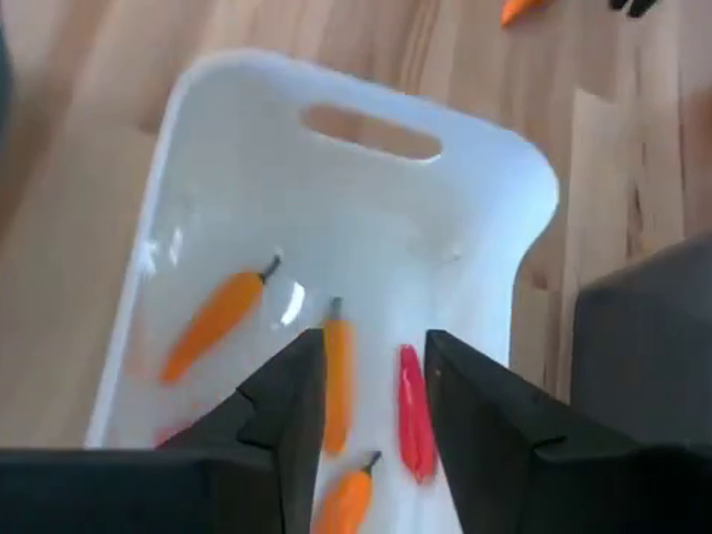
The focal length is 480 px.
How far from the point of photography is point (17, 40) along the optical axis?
0.676ft

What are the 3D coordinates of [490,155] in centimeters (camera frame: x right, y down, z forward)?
(5.0, -4.2, 18.3)

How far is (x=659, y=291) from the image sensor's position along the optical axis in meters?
0.223

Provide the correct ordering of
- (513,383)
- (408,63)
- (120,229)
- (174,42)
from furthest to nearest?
1. (408,63)
2. (174,42)
3. (120,229)
4. (513,383)

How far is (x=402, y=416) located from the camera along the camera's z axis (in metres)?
0.215

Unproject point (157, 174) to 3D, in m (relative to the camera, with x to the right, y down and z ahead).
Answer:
(-0.056, -0.026, 0.133)

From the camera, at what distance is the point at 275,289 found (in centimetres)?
21.2

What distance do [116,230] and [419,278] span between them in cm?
13.9

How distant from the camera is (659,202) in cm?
31.8

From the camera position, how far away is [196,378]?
19.2 cm

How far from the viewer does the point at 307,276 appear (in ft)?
0.716

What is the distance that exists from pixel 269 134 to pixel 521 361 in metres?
0.171

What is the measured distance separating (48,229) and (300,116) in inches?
4.50

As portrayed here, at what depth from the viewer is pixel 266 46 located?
0.248 m

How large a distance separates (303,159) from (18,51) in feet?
0.452

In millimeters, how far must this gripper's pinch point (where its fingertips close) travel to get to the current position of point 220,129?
104

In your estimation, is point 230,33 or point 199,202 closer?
point 199,202

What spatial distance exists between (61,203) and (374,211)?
13.5 cm

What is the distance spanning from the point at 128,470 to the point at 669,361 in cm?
22.7

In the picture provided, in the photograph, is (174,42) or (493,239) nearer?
(493,239)

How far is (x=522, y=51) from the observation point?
31.1cm

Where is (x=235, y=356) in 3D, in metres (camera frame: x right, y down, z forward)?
(-0.051, 0.038, 0.199)

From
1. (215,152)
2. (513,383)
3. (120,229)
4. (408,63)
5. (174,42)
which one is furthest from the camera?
(408,63)

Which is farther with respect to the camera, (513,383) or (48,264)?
(48,264)

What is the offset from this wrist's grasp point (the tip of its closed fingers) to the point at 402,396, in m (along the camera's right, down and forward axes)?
(0.015, 0.038, 0.108)

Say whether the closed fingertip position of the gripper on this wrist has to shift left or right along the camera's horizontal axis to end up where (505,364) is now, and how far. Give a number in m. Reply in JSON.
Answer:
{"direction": "right", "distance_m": 0.051}

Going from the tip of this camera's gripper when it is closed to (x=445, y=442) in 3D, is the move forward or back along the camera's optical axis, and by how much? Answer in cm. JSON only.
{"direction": "back", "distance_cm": 1.9}
